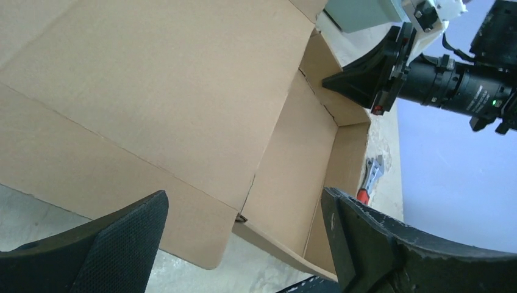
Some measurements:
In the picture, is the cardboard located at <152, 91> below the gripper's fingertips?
No.
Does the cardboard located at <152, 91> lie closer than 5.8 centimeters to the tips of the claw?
No.
